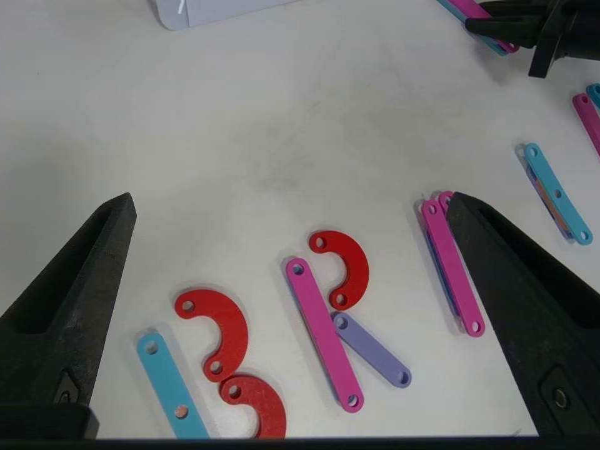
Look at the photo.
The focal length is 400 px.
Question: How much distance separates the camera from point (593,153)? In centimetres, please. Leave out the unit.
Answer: 48.7

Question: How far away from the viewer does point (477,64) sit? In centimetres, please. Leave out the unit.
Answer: 45.7

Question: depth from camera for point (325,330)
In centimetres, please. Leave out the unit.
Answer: 32.8

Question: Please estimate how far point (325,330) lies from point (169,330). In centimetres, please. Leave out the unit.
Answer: 12.3

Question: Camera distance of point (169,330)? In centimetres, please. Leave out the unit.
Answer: 29.7

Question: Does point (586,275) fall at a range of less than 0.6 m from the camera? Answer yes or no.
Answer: Yes.

